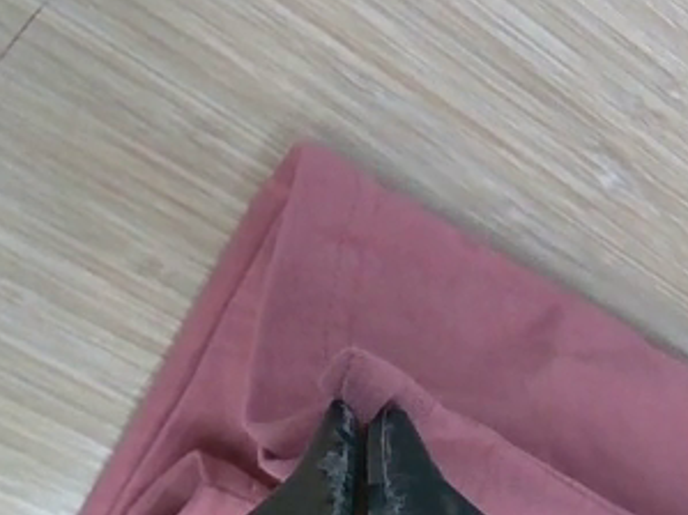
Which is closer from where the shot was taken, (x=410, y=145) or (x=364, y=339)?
(x=364, y=339)

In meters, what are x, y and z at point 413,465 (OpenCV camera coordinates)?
(0.009, 0.027, 0.114)

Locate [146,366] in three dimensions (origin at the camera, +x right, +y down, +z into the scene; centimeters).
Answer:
(-5.3, 2.9, 24.3)

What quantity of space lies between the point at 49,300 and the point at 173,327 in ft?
0.106

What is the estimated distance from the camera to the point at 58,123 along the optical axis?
0.232 metres

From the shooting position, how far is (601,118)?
26.2 cm

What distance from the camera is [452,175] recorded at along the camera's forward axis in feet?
0.836

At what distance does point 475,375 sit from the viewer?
24.9 cm

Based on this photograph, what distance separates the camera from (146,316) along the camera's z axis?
0.242 m

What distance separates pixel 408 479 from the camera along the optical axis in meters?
0.108

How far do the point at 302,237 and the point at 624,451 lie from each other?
4.71 inches

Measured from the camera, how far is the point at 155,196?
0.784ft

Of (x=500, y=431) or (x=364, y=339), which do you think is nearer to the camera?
(x=364, y=339)

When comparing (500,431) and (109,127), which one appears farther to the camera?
(500,431)

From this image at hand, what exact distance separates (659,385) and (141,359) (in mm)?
152

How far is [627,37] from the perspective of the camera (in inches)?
10.30

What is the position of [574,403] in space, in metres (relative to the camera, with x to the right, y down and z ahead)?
(0.068, 0.043, 0.261)

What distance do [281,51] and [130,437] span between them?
0.110 metres

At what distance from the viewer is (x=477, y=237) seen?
0.258 m

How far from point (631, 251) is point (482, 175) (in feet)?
0.176

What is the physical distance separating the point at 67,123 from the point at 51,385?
2.67 inches
